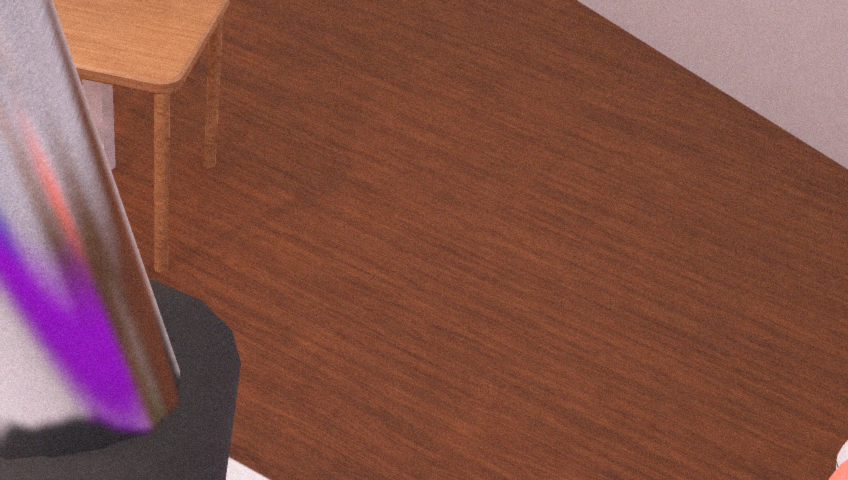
**Question:** Estimate the true distance between the spot at pixel (21, 111) and the spot at pixel (170, 381). Roughly is fine. Tell me briefly.
**Answer:** ~0.12 metres

**Question:** Estimate the distance from the camera to the spot at pixel (147, 339). Roughly is fine. Tell me briefly.
**Answer:** Its depth is about 0.28 metres.

**Question:** Please tell me the depth of the spot at pixel (70, 335) as seen from the camera. Roughly is fine. Tell me briefly.
**Answer:** The depth is 0.25 metres.

**Question:** Compute the depth of the spot at pixel (21, 111) in camera coordinates. Roughly is fine. Tell me briefly.
**Answer:** Its depth is about 0.22 metres.

**Question:** Compare the depth of the spot at pixel (78, 403) and the spot at pixel (185, 381). Which is farther? Tell me briefly.
**Answer:** the spot at pixel (185, 381)

**Question:** Depth to the spot at pixel (32, 435), please. Roughly is fine. Tell me briefly.
**Answer:** That's 0.27 metres.

**Question:** At what distance from the camera does the spot at pixel (170, 381) appear? Roughly is fine. Tell me briefly.
**Answer:** I'd say 0.30 metres.

